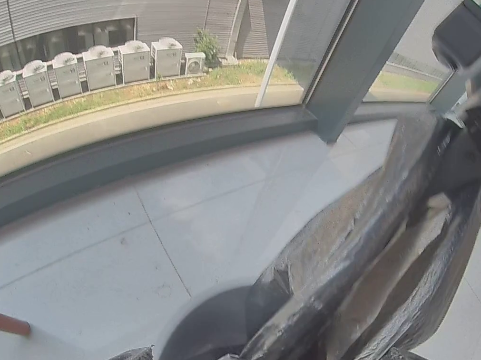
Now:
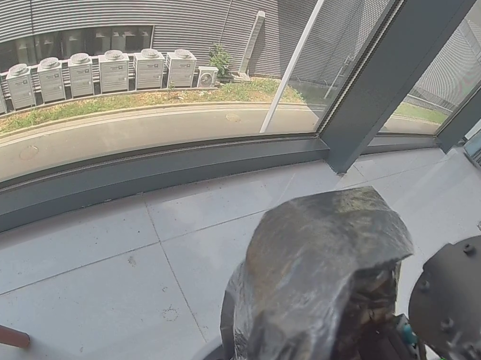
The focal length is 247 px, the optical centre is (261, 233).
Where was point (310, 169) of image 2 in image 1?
[299, 141]
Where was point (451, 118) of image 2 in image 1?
[443, 84]
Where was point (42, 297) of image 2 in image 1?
[39, 284]
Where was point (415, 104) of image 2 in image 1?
[403, 72]
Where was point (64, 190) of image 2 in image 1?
[54, 180]
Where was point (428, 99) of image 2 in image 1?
[420, 68]
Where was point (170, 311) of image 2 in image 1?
[164, 287]
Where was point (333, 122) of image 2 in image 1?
[318, 92]
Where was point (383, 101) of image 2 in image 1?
[365, 68]
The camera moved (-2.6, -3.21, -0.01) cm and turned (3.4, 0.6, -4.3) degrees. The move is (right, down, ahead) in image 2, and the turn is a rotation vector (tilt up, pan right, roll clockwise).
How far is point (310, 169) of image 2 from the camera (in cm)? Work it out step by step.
Same point in image 1: (299, 141)
Lens distortion: small
Corrected for the turn = (299, 141) rotated by (-3.4, -0.6, 4.3) degrees = (302, 160)
Shift in y = 160 − 169 = -9 px, too small to triangulate
Estimated depth ≈ 83.7 cm
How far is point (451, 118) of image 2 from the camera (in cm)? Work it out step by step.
Same point in image 1: (443, 84)
Lens distortion: too large to triangulate
Estimated depth ≈ 151.6 cm
